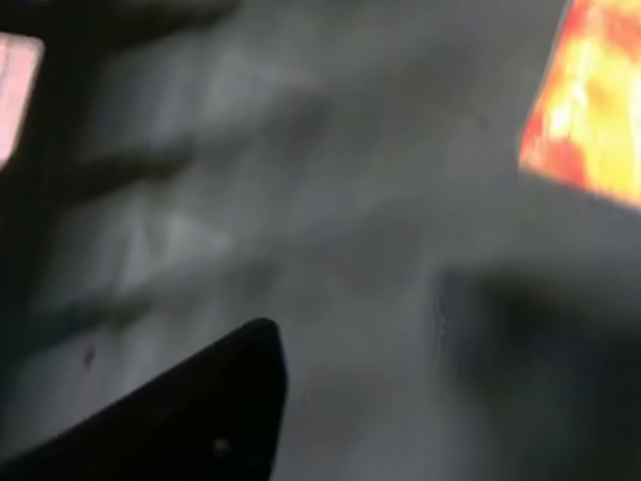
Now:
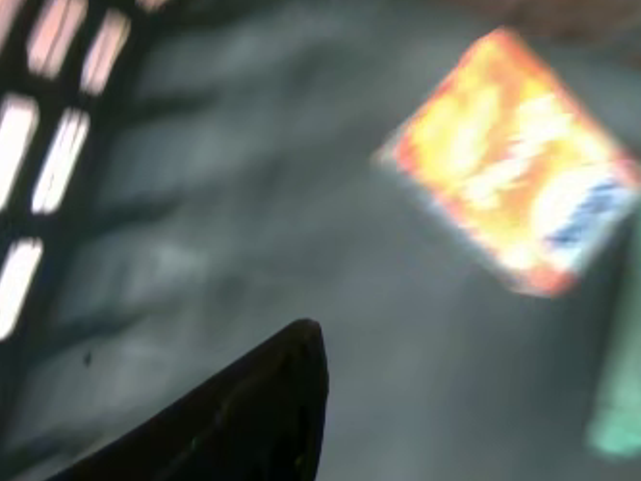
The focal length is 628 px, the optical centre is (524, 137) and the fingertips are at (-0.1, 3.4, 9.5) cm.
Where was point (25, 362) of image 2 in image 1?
[6, 358]
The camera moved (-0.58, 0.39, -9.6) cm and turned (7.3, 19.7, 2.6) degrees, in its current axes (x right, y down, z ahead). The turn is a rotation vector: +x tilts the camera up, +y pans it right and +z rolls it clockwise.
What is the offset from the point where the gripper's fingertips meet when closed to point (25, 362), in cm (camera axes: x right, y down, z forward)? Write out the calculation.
In image 1: (6, 358)
Lens distortion: small
Corrected for the turn = (6, 358) rotated by (-7.3, -19.7, -2.6) degrees = (-589, 649)
Parallax in x = -589 - 25 = -614 px
Pixels from centre = -589 - 524 = -1113 px
Depth = (focal length * move right - pixels from centre * move ahead) / parallax = (628 * (-0.58) - (-1113) * (-9.6)) / (-614) = (-364.24 - 10684.8) / (-614) = -11049.04 / (-614) = 18.0 cm
Right of the camera ~ -14.5 cm
Down from the camera ~ 6.6 cm
Offset = (right, down, depth) - fingertips = (-14.5, 6.6, 18.0) - (-0.1, 3.4, 9.5) = (-14.4, 3.2, 8.5) cm
Between the fingers? no
